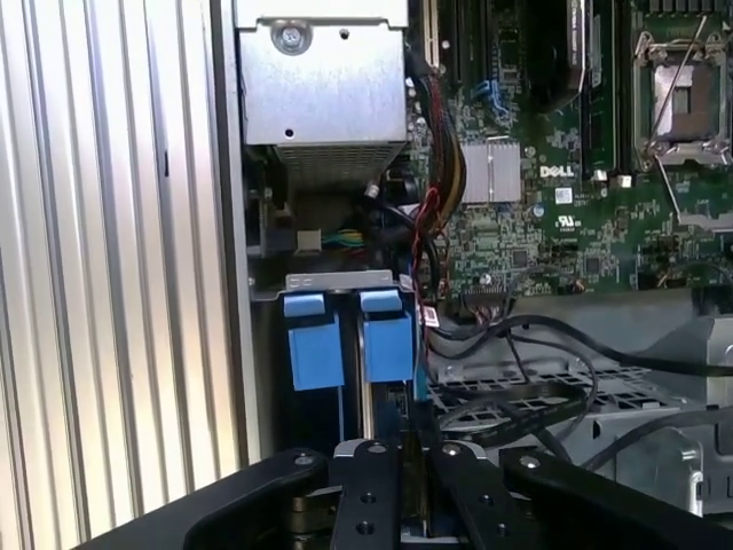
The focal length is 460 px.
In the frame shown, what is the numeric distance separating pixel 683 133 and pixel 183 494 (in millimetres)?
465

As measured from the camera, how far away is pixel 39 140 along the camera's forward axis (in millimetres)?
310

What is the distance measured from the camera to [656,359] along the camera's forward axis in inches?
11.80

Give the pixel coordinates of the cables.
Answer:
(442,190)

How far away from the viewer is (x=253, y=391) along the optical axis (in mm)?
175

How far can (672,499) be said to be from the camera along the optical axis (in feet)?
0.720

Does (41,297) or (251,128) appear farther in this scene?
(41,297)

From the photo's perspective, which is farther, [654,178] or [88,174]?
[654,178]

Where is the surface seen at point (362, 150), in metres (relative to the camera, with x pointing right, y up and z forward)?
(-0.001, 0.054, 0.188)

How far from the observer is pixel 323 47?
17.2 cm

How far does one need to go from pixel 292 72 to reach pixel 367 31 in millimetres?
33

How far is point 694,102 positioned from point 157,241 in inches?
16.36

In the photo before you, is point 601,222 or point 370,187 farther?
point 601,222

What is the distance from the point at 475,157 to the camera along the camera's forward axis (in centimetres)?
32.0

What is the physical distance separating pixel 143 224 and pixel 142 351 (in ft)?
0.302

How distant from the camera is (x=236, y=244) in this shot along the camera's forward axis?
0.552 ft

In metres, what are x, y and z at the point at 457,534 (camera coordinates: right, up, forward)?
(0.017, -0.046, 0.082)

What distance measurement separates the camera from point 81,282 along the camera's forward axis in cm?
31.8
